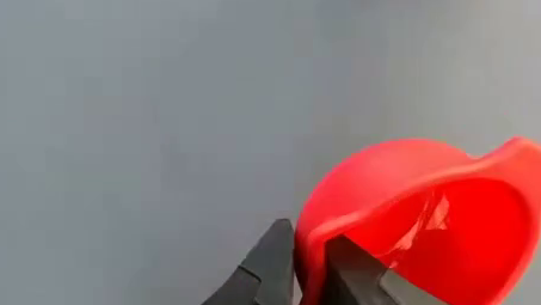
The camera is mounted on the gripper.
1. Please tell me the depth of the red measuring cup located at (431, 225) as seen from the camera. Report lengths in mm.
116mm
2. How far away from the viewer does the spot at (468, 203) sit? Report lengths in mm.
110mm
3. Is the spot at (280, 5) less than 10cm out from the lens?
nope
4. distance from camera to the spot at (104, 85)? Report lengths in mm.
191mm
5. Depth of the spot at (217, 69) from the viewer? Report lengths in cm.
19.4cm
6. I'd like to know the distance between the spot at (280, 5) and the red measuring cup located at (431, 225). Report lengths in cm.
13.6cm
